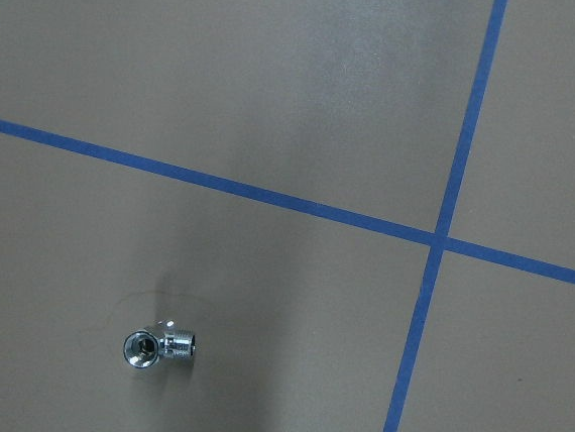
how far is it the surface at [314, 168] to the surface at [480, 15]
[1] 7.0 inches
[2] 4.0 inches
1

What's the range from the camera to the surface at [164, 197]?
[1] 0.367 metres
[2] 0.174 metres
1

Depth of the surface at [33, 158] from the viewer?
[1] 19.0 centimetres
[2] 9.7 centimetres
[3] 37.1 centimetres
3

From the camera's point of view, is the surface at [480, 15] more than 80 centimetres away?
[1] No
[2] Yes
1

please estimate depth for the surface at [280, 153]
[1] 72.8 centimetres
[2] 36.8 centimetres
2

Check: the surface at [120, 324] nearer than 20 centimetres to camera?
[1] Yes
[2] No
2

